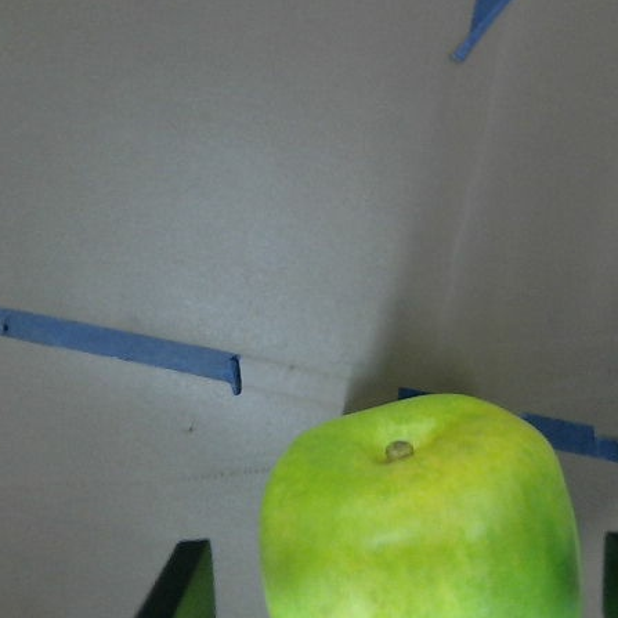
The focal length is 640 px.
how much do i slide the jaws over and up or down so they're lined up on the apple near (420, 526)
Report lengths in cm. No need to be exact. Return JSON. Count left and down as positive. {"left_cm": 0, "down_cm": -2}
